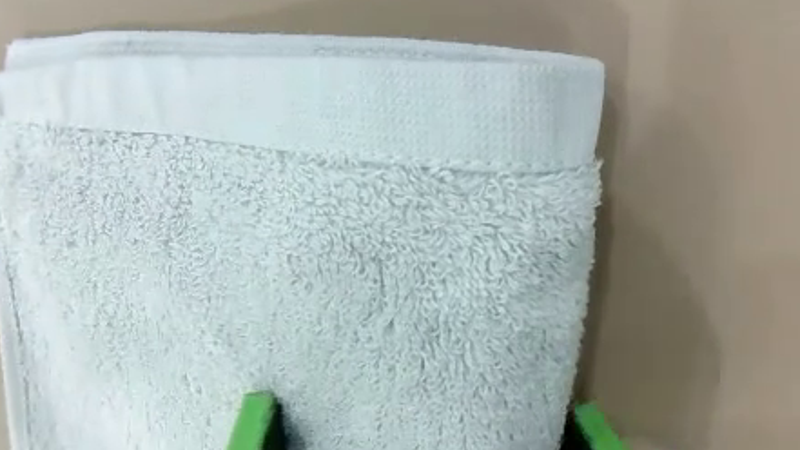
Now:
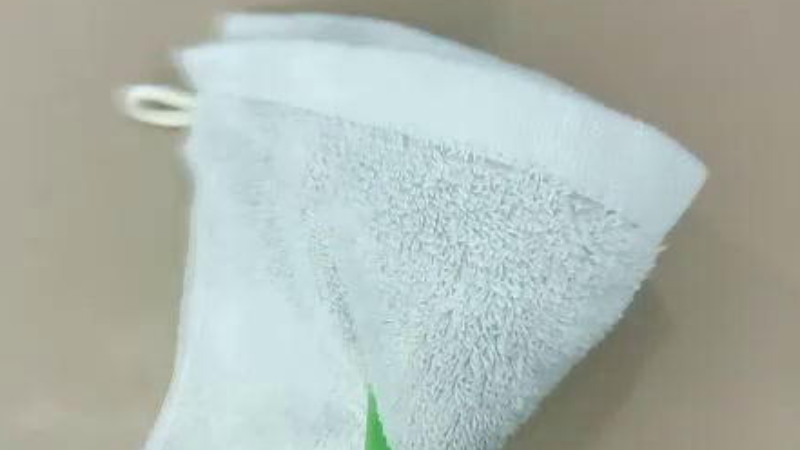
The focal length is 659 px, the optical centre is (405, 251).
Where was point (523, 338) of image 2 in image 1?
moved
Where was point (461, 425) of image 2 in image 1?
moved
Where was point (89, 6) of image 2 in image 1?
out of view
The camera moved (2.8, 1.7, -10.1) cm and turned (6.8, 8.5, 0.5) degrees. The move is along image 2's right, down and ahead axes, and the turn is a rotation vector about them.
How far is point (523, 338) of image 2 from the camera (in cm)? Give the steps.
In image 1: it moved, so can't triangulate
Depth ≈ 12.0 cm
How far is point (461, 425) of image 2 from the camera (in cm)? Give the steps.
In image 1: it moved, so can't triangulate
Depth ≈ 11.8 cm
